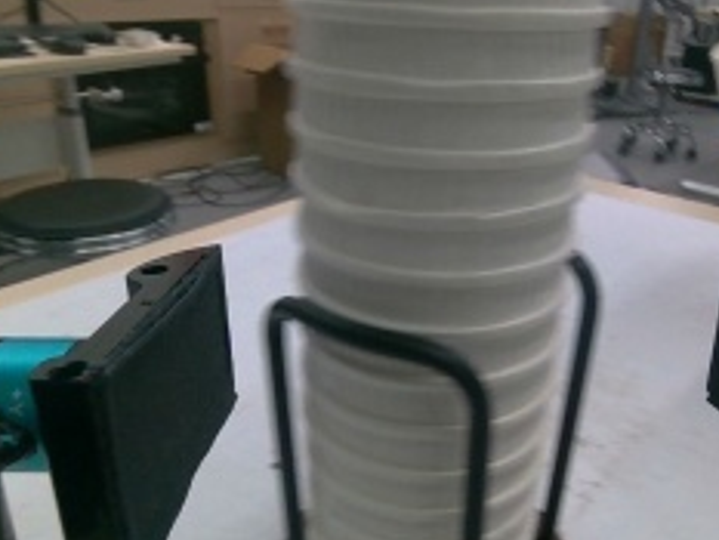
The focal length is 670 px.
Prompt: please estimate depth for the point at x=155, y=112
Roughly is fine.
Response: 272 cm

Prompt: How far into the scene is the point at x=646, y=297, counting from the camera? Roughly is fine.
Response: 46 cm

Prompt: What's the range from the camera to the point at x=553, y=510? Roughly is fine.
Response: 23 cm

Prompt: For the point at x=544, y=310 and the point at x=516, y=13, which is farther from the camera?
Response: the point at x=544, y=310

